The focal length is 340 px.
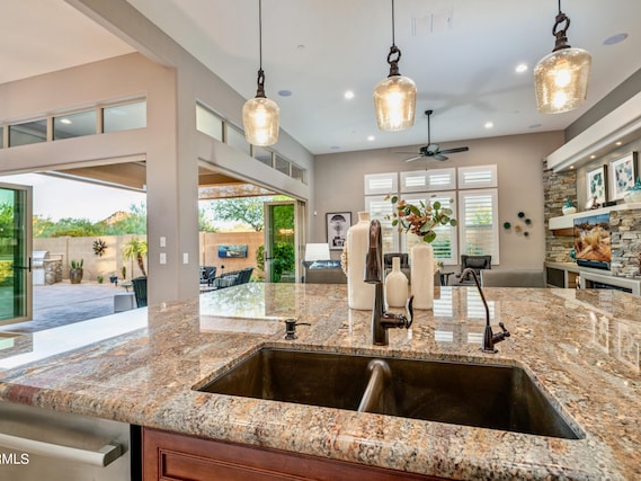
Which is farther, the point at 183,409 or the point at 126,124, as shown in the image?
the point at 126,124

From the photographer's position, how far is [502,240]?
7.08 metres

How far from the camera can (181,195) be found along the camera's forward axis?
357 centimetres

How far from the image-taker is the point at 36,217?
9483mm

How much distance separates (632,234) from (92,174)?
8.03 metres

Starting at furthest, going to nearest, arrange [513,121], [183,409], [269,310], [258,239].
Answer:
[258,239]
[513,121]
[269,310]
[183,409]

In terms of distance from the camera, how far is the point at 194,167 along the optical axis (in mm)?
3769

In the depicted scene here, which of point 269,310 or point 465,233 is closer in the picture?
point 269,310

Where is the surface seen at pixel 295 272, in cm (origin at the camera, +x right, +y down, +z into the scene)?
(-58, 72, 773)

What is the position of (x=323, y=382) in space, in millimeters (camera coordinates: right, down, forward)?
(9, 460, 1106)

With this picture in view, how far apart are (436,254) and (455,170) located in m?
1.81

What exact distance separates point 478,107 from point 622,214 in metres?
2.49

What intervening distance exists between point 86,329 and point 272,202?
6637 mm

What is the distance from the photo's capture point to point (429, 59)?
4.08 meters

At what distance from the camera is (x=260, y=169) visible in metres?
5.40

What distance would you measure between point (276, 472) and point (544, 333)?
3.47ft

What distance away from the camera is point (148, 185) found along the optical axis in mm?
3577

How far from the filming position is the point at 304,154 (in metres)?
7.55

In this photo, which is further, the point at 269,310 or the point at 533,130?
the point at 533,130

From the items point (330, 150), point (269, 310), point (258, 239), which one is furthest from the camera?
point (258, 239)

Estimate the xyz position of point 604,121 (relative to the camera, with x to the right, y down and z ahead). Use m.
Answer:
(3.84, -1.62, 4.77)

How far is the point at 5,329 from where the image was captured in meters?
4.94

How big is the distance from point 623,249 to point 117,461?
5.52 m
